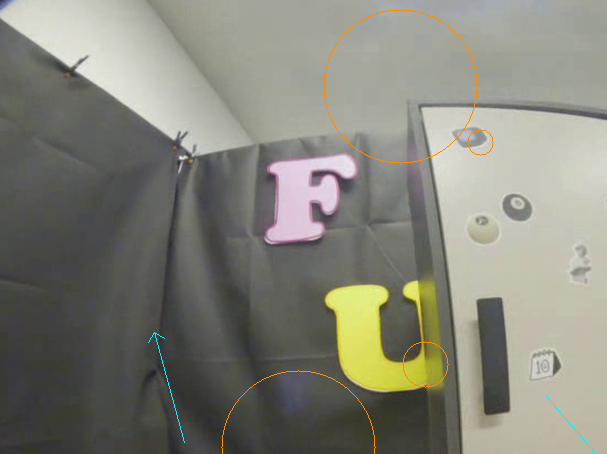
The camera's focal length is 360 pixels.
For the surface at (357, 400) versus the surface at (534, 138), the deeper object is the surface at (357, 400).
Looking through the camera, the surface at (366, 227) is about 42.3 inches away.
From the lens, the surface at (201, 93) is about 89.4 inches away.
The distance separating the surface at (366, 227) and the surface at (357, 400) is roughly 23.0 inches.
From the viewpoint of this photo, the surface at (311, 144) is 50.5 inches away.
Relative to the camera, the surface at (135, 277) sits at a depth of 39.2 inches.
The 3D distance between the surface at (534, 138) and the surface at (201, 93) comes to 90.4 inches.
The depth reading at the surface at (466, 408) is 13.2 inches.
